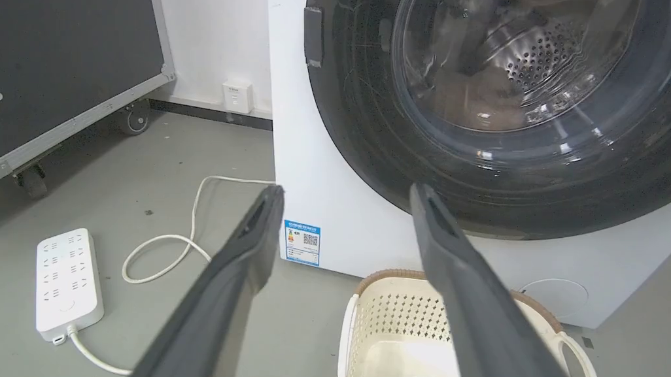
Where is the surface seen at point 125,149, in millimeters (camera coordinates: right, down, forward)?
(-672, -123, 1038)

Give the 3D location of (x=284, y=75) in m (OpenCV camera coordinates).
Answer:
(-0.069, -0.151, 0.425)

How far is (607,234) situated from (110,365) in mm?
798

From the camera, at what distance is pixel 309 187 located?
53.4cm

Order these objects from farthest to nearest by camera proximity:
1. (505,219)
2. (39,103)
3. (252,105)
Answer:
(252,105) → (39,103) → (505,219)

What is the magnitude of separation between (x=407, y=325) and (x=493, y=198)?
11.09 inches

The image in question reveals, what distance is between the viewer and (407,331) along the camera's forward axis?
1.851 ft

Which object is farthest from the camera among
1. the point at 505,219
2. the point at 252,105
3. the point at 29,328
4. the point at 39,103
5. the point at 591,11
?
the point at 252,105

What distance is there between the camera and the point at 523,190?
39.7 centimetres

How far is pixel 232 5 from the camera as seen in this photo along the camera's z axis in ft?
3.133

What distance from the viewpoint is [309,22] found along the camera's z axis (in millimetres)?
343

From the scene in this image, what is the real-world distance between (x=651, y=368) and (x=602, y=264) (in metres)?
0.273

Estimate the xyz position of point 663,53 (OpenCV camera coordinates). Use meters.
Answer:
(0.362, -0.149, 0.312)

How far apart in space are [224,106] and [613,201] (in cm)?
113.8

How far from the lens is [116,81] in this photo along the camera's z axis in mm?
924

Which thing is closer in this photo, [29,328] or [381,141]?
[381,141]

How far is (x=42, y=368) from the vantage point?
52.1 centimetres

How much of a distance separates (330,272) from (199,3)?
91.0 centimetres

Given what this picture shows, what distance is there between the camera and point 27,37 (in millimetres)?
678

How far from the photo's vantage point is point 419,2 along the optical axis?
0.355 metres

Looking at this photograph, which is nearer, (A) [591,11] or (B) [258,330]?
(A) [591,11]

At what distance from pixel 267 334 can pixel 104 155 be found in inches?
32.66

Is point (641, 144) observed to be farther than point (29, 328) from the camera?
No
